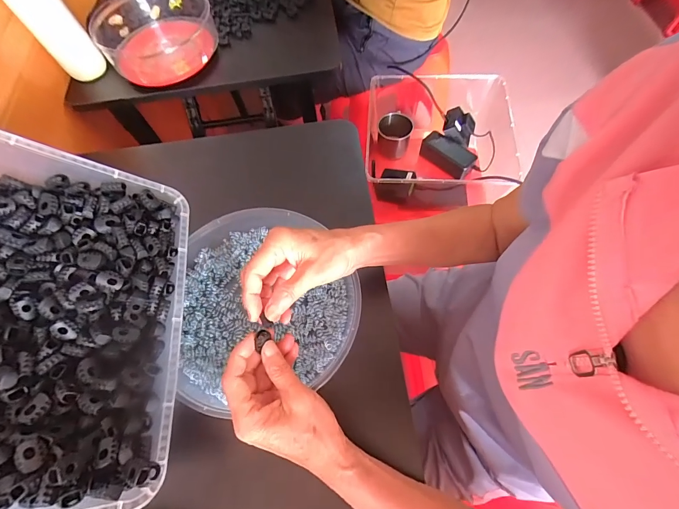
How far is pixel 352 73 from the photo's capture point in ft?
3.023

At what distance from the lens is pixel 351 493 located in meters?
0.259

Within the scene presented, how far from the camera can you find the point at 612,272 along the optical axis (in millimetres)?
188

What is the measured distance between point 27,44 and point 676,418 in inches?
34.91

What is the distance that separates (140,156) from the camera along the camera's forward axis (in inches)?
20.89

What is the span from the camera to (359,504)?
0.851 ft

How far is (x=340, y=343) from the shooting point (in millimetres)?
367

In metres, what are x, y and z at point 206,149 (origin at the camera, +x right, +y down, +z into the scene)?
(-0.215, -0.169, 0.528)

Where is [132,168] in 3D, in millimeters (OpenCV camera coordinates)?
(-341, -142, 540)

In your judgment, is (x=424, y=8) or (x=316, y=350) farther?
(x=424, y=8)

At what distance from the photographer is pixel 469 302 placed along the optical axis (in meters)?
0.450

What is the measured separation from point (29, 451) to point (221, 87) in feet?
1.848

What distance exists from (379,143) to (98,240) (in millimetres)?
713

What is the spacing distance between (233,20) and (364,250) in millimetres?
608

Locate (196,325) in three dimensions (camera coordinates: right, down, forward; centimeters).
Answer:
(-16.7, 8.3, 38.5)

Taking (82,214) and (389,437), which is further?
(389,437)

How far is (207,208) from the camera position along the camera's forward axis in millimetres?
594

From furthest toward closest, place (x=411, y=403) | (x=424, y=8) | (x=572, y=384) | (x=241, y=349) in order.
1. (x=424, y=8)
2. (x=411, y=403)
3. (x=241, y=349)
4. (x=572, y=384)

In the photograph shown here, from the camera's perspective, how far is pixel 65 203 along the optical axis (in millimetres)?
319

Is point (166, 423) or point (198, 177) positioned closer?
point (166, 423)

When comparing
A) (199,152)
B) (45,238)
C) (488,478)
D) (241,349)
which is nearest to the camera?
(241,349)

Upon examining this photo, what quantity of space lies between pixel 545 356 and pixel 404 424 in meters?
0.414

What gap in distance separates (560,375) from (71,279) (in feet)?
1.404
